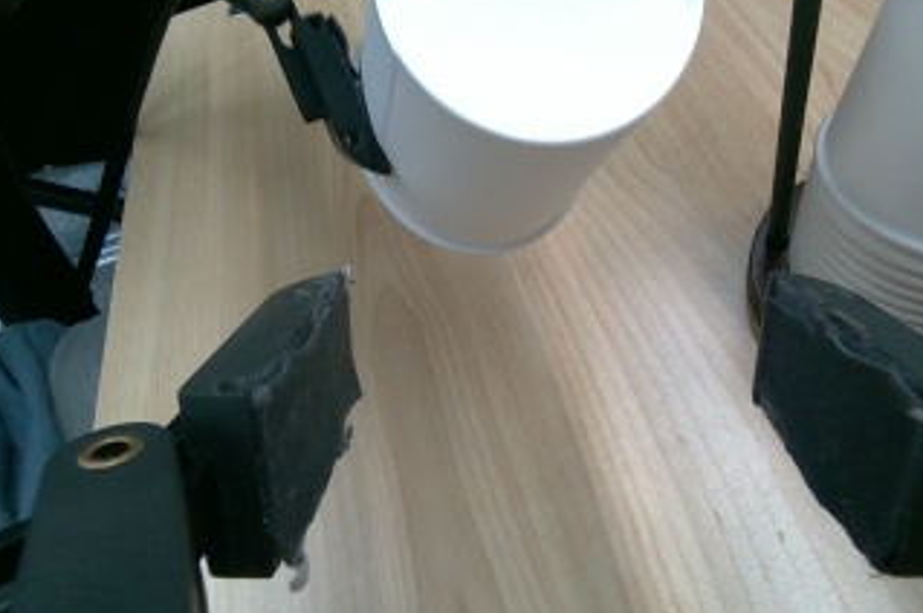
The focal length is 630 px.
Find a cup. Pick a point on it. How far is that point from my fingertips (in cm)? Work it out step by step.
Where the fingertips would meet: at (554, 316), depth ≈ 11.2 cm
Cup: at (530, 76), depth ≈ 12.0 cm
Ahead = object depth − fingertip depth = 12.0 − 11.2 = 0.8 cm
Right of the fingertips ≈ -0.4 cm
Down from the fingertips ≈ -4.5 cm
Distance = √(ahead² + right² + down²) = √(0.8² + (-0.4)² + (-4.5)²) = 4.6 cm
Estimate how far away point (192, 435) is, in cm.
6.6
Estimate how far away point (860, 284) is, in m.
0.179
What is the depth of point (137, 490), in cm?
5.8
